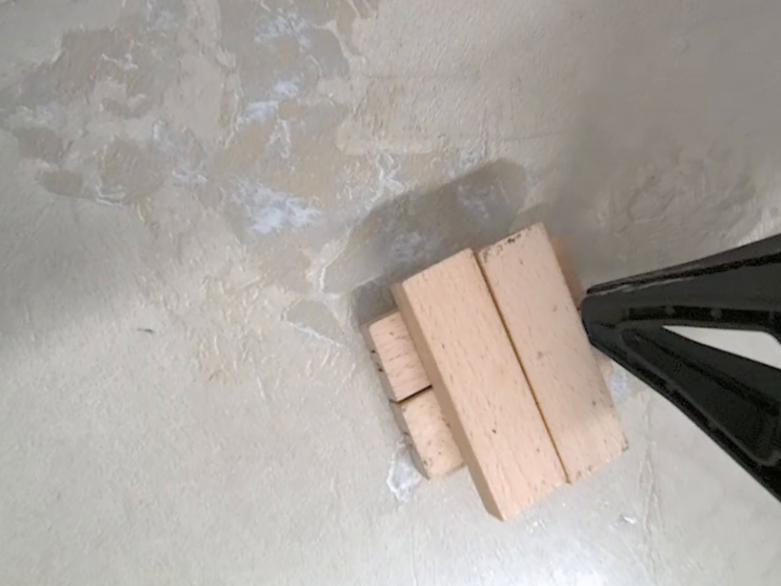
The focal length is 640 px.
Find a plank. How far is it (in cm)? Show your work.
Location: (444, 298)
Opposite edges: (431, 268), (529, 504)
Span in pixels = √((529 − 431)² + (504 − 268)²) = 256 px
Actual span ≈ 7.4 cm
Depth = focal length × actual span / span in pixels = 640 × 7.4 / 256 = 18.5 cm
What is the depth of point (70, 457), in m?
0.19
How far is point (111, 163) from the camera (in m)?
0.20
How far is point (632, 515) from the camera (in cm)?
24.0
